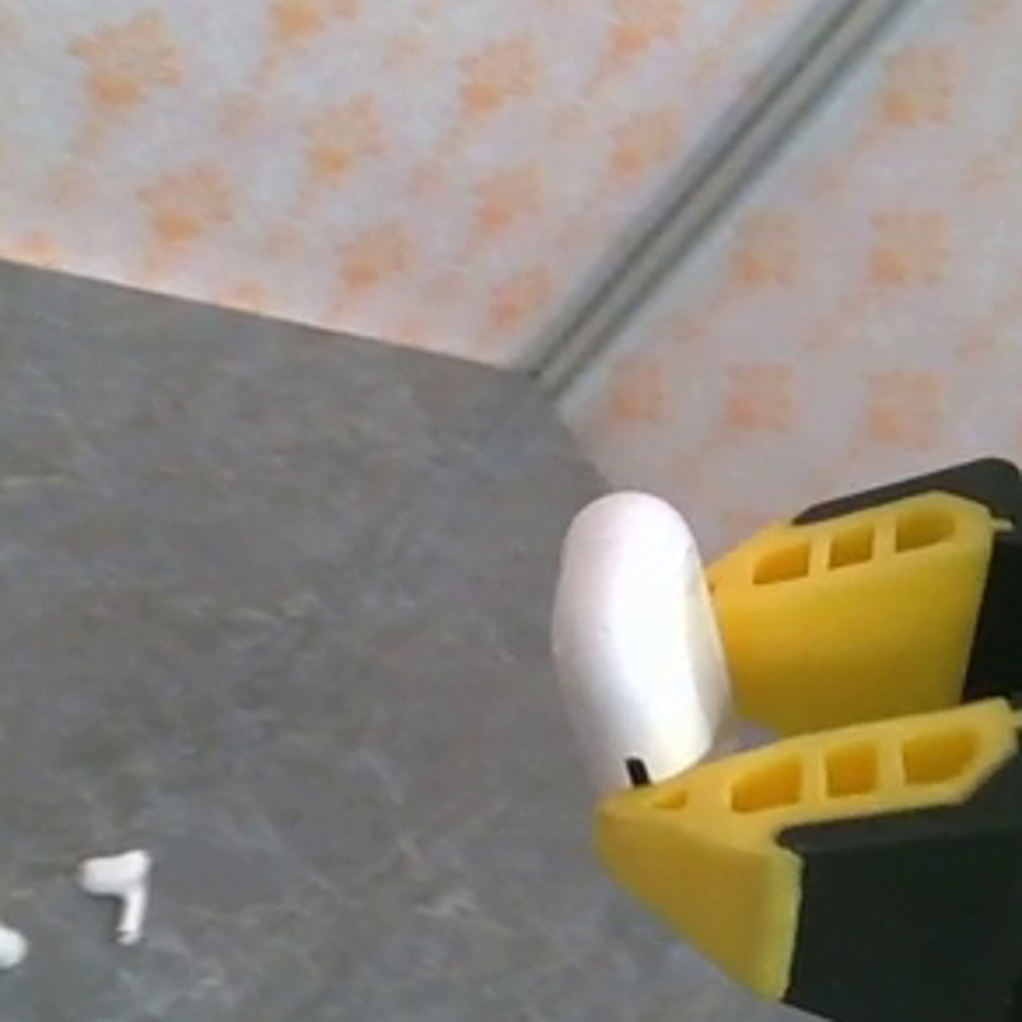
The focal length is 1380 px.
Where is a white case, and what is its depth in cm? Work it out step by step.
Location: (638, 628)
Endpoints: (599, 497), (669, 775)
Span in the image = sqrt((669 - 599)^2 + (775 - 497)^2) = 287 px
Physical span ≈ 4.6 cm
Depth = focal length * physical span / span in the image = 1380 * 4.6 / 287 = 22.1 cm
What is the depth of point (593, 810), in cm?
66.7
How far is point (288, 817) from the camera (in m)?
0.527
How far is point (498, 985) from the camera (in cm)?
53.6
